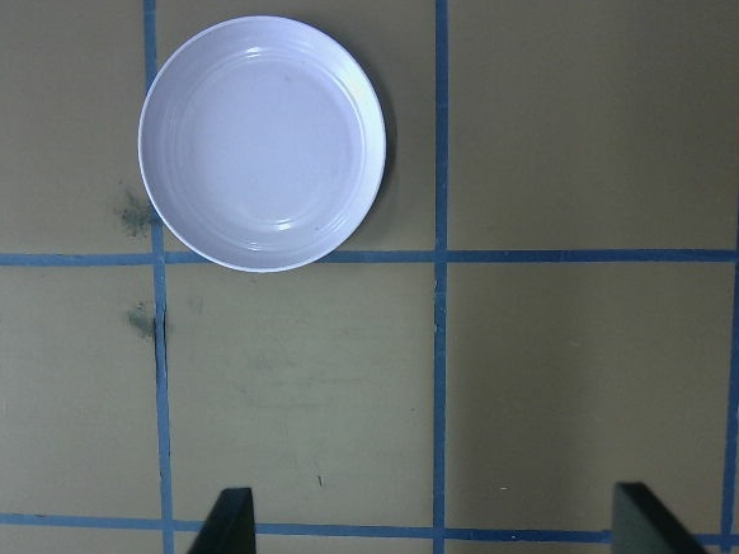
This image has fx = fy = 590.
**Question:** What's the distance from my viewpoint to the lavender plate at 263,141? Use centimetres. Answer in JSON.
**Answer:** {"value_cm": 49.1}

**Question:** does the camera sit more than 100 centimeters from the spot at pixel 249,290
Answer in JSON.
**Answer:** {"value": false}

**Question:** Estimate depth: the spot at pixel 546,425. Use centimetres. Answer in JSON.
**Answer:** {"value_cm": 48.9}

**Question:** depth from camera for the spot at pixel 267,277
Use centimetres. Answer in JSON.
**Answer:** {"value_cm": 50.2}

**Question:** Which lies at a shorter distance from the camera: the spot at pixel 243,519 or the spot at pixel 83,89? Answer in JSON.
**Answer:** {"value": "spot at pixel 243,519"}

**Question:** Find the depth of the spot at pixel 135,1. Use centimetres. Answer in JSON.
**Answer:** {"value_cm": 49.5}

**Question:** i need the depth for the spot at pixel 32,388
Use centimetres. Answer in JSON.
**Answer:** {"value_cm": 53.1}

